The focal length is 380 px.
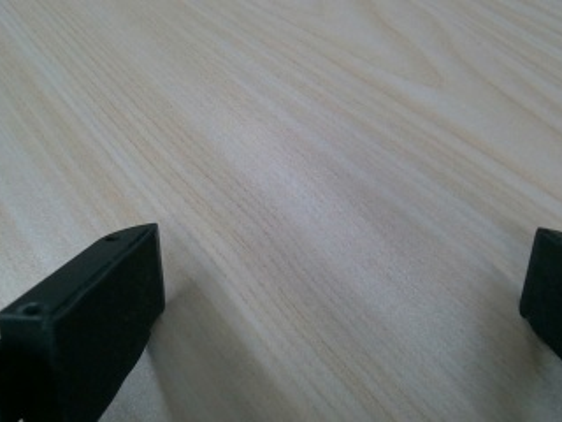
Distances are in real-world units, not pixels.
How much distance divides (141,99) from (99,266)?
0.281 feet

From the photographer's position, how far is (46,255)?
0.353 feet

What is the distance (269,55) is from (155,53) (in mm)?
42

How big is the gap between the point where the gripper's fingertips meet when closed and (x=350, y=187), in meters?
0.014

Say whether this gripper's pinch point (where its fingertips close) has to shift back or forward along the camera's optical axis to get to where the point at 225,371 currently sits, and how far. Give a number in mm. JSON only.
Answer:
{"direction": "back", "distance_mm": 21}

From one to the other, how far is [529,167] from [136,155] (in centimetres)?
12.1

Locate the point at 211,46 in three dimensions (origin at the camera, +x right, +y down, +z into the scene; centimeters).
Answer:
(-2.5, -6.1, 14.3)

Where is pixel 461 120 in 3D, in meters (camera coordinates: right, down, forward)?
(0.059, -0.030, 0.121)

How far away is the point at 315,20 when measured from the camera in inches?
5.81

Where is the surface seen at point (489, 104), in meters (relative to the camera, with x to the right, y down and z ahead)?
(0.070, -0.036, 0.124)

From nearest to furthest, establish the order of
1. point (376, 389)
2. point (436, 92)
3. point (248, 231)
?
point (376, 389), point (248, 231), point (436, 92)

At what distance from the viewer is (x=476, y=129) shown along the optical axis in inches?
4.70

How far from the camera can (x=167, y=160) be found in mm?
120

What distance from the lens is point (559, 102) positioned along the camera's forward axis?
12.3 centimetres

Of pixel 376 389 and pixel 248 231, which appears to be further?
pixel 248 231

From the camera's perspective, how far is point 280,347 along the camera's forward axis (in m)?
0.092

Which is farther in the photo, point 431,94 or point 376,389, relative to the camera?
point 431,94

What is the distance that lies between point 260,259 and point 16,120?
0.097 metres

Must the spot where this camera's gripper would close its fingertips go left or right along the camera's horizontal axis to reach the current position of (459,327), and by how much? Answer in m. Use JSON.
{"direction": "right", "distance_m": 0.029}

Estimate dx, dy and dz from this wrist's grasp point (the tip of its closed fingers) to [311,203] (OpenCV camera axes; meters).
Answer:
(-0.006, -0.009, -0.002)

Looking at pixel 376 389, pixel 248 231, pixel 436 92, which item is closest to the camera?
pixel 376 389

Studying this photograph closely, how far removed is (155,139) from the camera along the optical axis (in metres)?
0.124

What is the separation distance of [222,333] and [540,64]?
14.1cm

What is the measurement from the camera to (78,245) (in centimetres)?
10.9

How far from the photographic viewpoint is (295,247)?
104 mm

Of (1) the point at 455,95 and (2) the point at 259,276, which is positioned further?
(1) the point at 455,95

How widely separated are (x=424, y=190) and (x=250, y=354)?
0.066m
